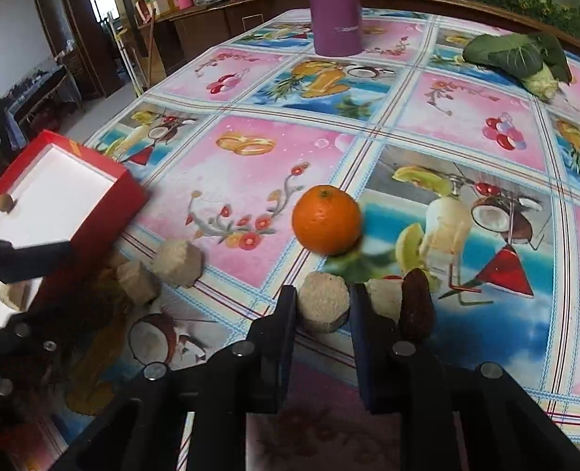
1. Depth estimate for pixel (274, 365), please. Give it in centimetres. Tell me briefly.
Maybe 7.7 centimetres.
2. Depth estimate for pixel (225, 165), please. Give it in centimetres. Tell me briefly.
Maybe 20.3 centimetres.
3. Depth estimate for pixel (88, 169), please. Give it in centimetres. Tell me briefly.
Maybe 22.8 centimetres.
4. Depth estimate for pixel (331, 441), please. Give it in centimetres. Tell me briefly.
Maybe 9.3 centimetres.
5. Depth estimate for pixel (144, 232), please. Give it in centimetres. Tell me briefly.
Maybe 17.9 centimetres.
6. Depth estimate for pixel (416, 65), please. Give it in centimetres. Tell me briefly.
Maybe 26.3 centimetres.
